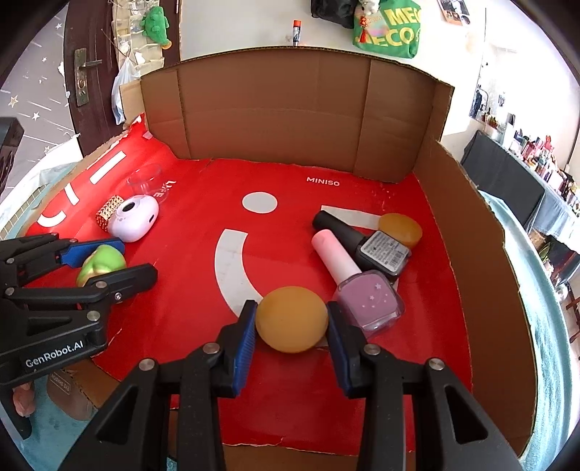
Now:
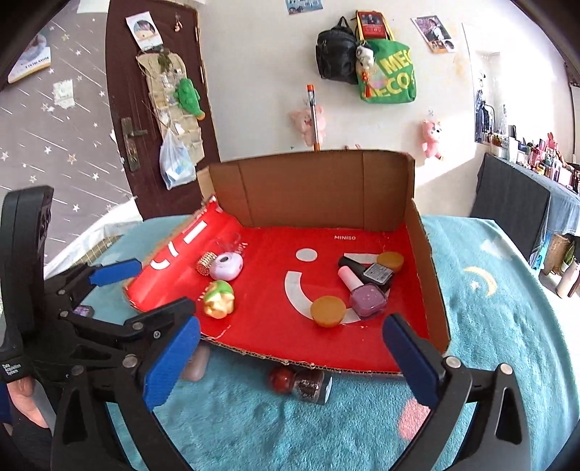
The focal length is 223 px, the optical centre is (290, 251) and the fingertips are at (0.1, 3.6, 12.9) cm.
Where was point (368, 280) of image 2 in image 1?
[369, 264]
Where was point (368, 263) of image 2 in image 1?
[363, 227]
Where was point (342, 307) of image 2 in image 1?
[320, 314]
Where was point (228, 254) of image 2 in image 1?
[138, 198]
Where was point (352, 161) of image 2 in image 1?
[352, 69]
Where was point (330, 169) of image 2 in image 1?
[315, 78]
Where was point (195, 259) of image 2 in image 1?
[97, 207]
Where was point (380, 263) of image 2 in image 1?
[385, 232]
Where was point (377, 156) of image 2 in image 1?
[392, 69]
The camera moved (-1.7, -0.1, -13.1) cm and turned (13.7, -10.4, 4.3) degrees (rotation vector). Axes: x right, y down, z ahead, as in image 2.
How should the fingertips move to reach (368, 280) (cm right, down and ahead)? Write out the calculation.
Match in image 1: (369, 264)
Lens distortion: small
Corrected for the turn = (369, 264) rotated by (-13.7, 10.4, -4.3) degrees = (426, 315)
Parallax in x = 426 - 368 = 58 px
Pixels from centre = 426 - 290 = 136 px
Depth = (focal length * move right - pixels from centre * move ahead) / parallax = (223 * (-1.7) - 136 * (-13.1)) / 58 = (-379.1 - (-1781.6)) / 58 = 1402.5 / 58 = 24.2 cm
Right of the camera ~ 8.8 cm
Down from the camera ~ 3.3 cm
Offset = (right, down, depth) - fingertips = (8.8, 3.3, 24.2) - (0.1, 3.6, 12.9) = (8.7, -0.3, 11.3) cm
Would closing now pinch that exact spot? no
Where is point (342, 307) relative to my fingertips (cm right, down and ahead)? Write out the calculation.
Match in image 1: (320, 314)
Lens distortion: small
Corrected for the turn = (320, 314) rotated by (-13.7, 10.4, -4.3) degrees = (376, 377)
Parallax in y = 377 - 307 = 70 px
Pixels from centre = 377 - 251 = 126 px
Depth = (focal length * move down - pixels from centre * move ahead) / parallax = (223 * (-0.1) - 126 * (-13.1)) / 70 = (-22.3 - (-1650.6)) / 70 = 1628.3 / 70 = 23.3 cm
Right of the camera ~ 5.7 cm
Down from the camera ~ 6.1 cm
Offset = (right, down, depth) - fingertips = (5.7, 6.1, 23.3) - (0.1, 3.6, 12.9) = (5.6, 2.5, 10.4) cm
Would closing now pinch that exact spot? no
